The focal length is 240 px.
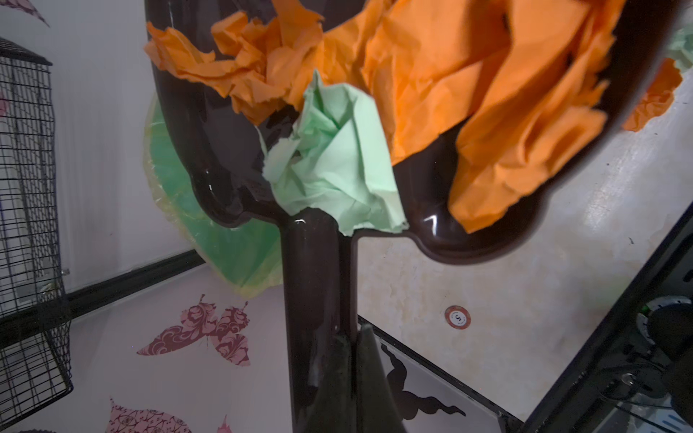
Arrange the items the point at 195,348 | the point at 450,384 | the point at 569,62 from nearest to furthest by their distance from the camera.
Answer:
the point at 569,62
the point at 195,348
the point at 450,384

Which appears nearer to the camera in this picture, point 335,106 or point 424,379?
point 335,106

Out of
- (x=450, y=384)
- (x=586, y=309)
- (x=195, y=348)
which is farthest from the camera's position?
(x=450, y=384)

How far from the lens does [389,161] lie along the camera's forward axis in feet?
0.224

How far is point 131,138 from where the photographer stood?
0.424 metres

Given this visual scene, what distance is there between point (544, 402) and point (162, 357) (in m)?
0.617

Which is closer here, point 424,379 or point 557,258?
point 557,258

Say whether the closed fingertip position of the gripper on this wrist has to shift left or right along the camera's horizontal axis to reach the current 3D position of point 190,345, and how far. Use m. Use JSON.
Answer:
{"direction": "left", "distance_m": 0.282}

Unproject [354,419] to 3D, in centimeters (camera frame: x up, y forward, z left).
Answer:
(-5.0, 6.1, -0.1)

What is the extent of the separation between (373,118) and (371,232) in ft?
0.115

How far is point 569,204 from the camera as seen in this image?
1.062ft

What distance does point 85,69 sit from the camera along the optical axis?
34.9 cm

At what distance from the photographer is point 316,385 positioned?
0.096m

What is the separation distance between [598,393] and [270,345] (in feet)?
1.728

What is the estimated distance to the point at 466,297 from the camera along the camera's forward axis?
40.4 centimetres

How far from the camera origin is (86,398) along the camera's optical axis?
0.325 meters

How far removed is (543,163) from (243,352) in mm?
525

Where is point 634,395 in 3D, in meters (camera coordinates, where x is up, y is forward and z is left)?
(-0.232, 0.317, -0.372)

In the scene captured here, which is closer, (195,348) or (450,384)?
(195,348)

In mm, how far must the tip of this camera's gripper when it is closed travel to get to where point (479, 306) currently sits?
385

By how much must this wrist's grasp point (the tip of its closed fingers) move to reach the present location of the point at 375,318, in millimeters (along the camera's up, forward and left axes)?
(-160, 396, -51)

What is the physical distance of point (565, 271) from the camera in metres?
0.339

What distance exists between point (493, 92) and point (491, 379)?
1.647 feet

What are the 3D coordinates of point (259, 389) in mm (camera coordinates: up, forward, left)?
(-283, 400, 150)

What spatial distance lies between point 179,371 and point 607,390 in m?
0.638

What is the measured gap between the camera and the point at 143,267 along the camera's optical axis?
50.3 cm

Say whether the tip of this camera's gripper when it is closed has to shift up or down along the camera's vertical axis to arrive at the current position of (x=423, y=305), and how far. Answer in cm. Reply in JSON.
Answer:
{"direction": "down", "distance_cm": 11.6}
